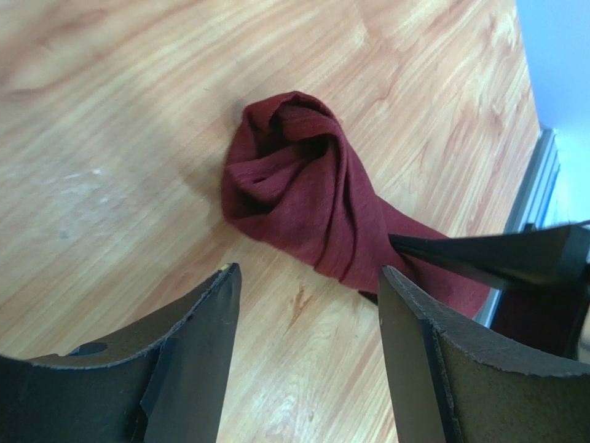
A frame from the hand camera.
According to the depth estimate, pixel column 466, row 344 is 7.5 cm from the camera.
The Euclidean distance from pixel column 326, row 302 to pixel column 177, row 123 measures 13.2 cm.
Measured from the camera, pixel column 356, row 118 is 25.9 cm away.
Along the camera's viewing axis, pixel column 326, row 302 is 23.9 cm out.
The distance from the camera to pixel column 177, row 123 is 17.1 cm.
